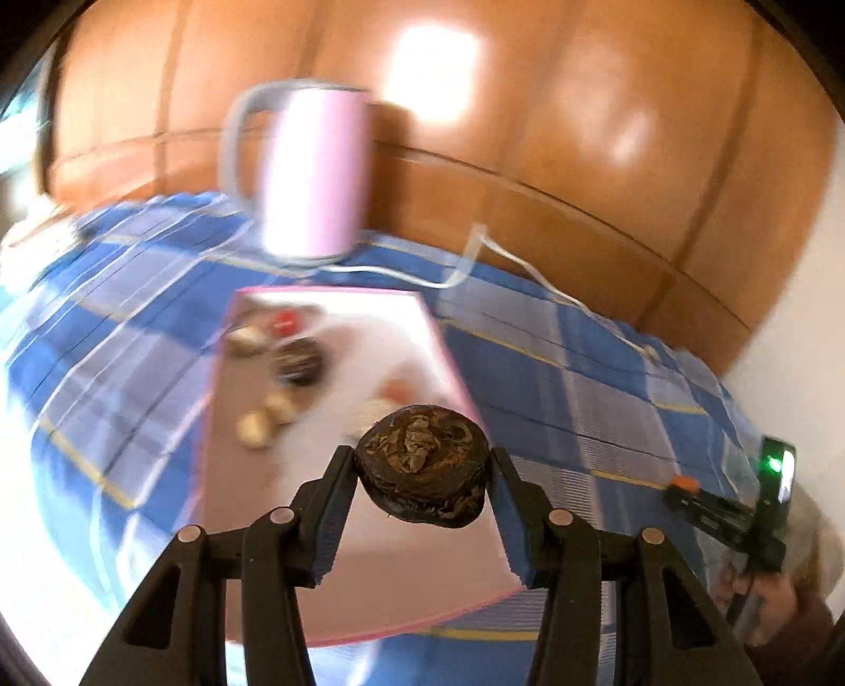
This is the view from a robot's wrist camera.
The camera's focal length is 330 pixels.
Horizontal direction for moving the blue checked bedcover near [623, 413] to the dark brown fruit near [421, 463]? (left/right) left
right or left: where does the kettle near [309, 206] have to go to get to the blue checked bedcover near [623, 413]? right
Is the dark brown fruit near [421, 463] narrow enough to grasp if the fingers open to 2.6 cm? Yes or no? no
